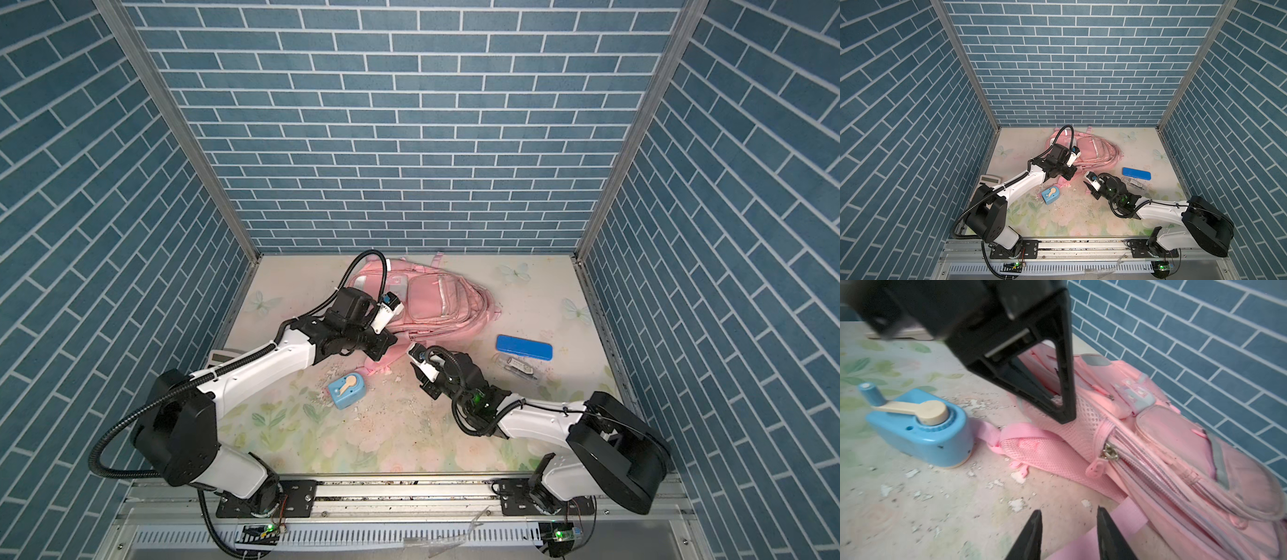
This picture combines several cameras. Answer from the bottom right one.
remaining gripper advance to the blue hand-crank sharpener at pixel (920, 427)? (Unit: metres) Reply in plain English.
To be level with the blue hand-crank sharpener at pixel (920, 427), the gripper must still advance 0.087 metres.
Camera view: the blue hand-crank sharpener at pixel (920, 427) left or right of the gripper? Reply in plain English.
For alignment with the blue hand-crank sharpener at pixel (920, 427), the direction of travel is left.
